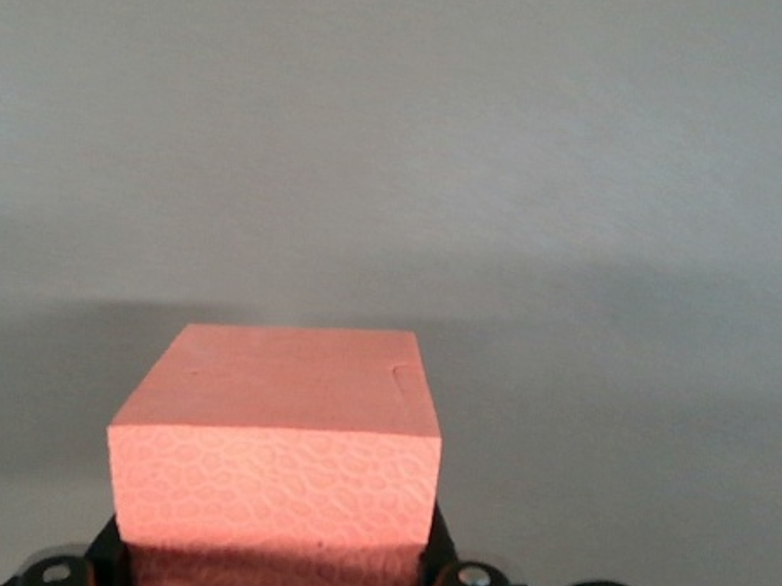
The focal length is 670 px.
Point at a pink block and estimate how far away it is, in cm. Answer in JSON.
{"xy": [276, 449], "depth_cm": 11.7}
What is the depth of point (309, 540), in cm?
12.0
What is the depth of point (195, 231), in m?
0.270
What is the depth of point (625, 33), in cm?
28.3
